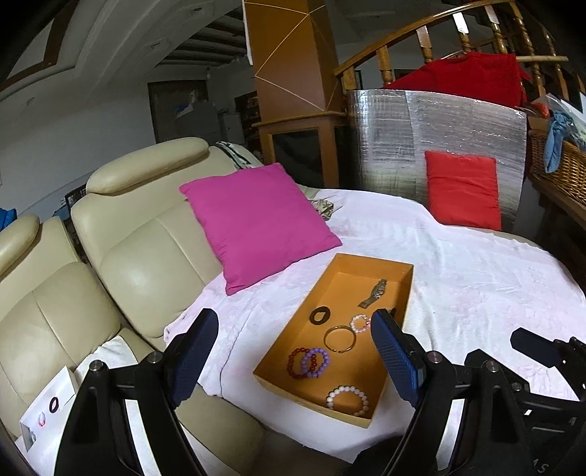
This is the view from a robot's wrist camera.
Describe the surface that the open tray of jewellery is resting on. It rests on a surface covered with a pale, whitish-pink cloth.
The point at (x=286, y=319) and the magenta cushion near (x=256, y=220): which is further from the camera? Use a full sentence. In this photo, of the point at (x=286, y=319) and the magenta cushion near (x=256, y=220), the more distant one is the magenta cushion near (x=256, y=220).
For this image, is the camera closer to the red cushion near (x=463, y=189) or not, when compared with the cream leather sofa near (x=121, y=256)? Nope
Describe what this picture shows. Black gripper fingers reach toward an open tray holding a watch, bangles and beaded bracelets on a pale cloth, with cream seating, bright cushions and wooden furniture around it.
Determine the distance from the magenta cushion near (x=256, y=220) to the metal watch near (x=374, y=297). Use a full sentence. Between the magenta cushion near (x=256, y=220) and the metal watch near (x=374, y=297), the distance is 36.5 cm.
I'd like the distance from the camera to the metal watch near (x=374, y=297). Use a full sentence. The distance from the camera to the metal watch near (x=374, y=297) is 46.9 cm.
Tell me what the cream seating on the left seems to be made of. It seems to be covered in leather or a leather-like material.
